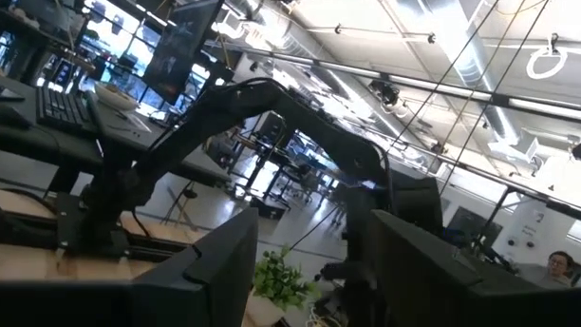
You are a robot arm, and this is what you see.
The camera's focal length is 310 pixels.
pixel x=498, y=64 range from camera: 3083 millimetres
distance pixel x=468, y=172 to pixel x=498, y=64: 1867 millimetres
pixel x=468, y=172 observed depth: 4478 millimetres
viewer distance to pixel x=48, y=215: 597 millimetres
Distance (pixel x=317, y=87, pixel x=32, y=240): 4995 millimetres
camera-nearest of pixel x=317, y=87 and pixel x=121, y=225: pixel x=121, y=225
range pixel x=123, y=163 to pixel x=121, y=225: 320 millimetres
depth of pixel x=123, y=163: 923 millimetres
